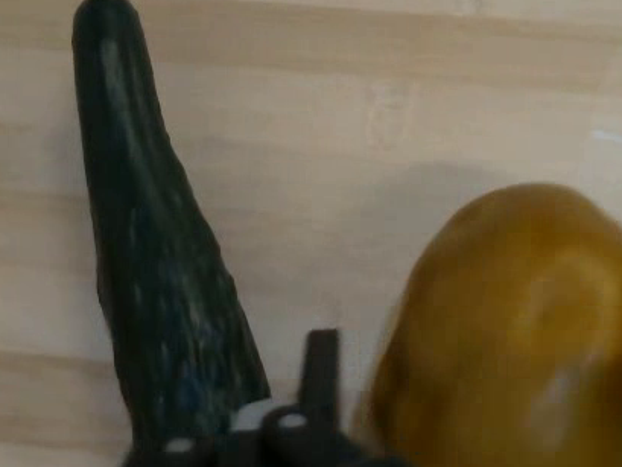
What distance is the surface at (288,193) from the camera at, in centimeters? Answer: About 26.8 centimeters.
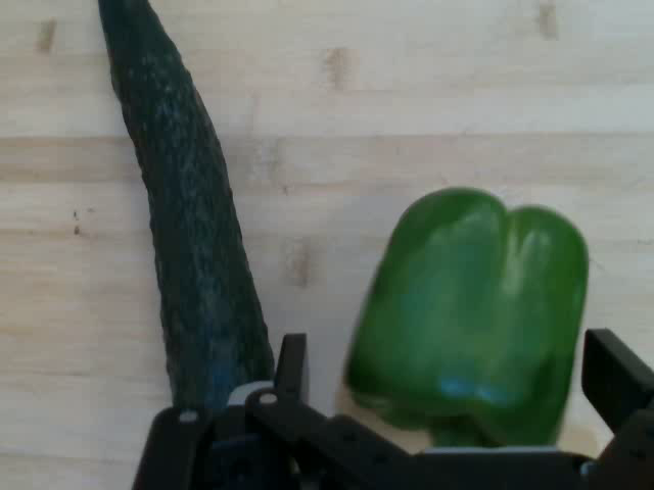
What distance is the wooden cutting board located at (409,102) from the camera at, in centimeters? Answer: About 28.0 centimeters.
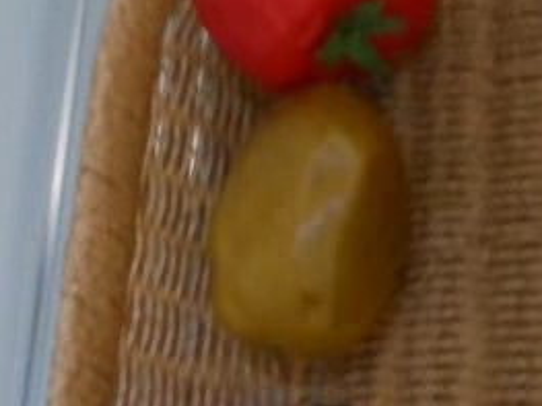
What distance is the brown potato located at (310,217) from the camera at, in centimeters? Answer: About 38.6 centimeters.
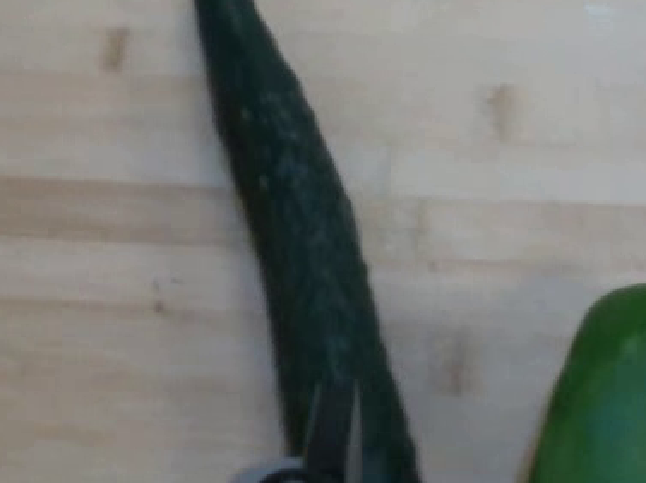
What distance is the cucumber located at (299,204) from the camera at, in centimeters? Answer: About 32.8 centimeters.
